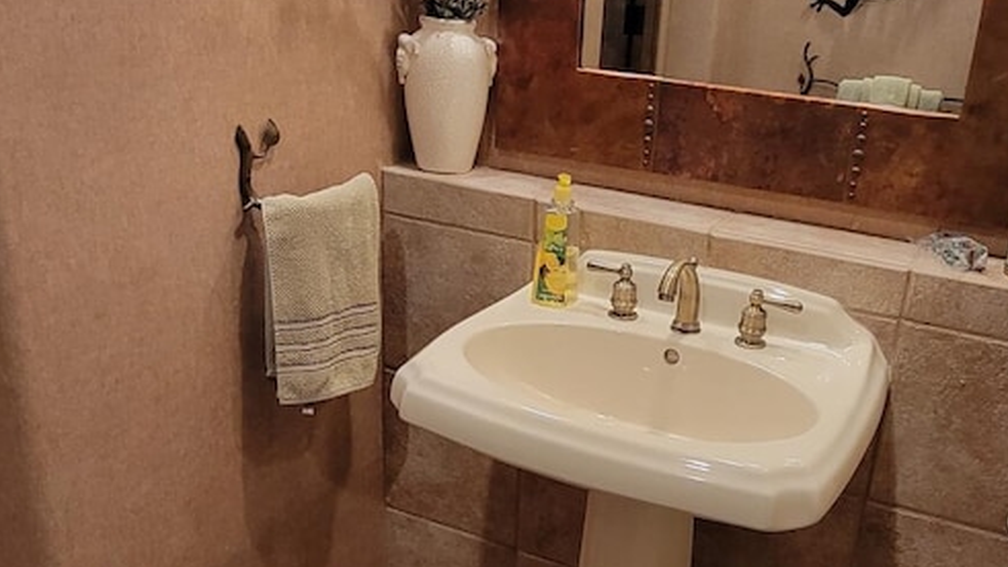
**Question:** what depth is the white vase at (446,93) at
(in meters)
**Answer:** 1.80 metres

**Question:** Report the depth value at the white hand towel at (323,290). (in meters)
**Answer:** 1.69 metres

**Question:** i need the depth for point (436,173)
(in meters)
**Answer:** 1.87 metres

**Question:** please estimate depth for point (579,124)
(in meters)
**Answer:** 1.85 metres

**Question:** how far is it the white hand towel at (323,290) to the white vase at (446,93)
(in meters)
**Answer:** 0.38 metres

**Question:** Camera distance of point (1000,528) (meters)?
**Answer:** 1.64 metres

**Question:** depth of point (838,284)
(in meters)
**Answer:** 1.63 metres

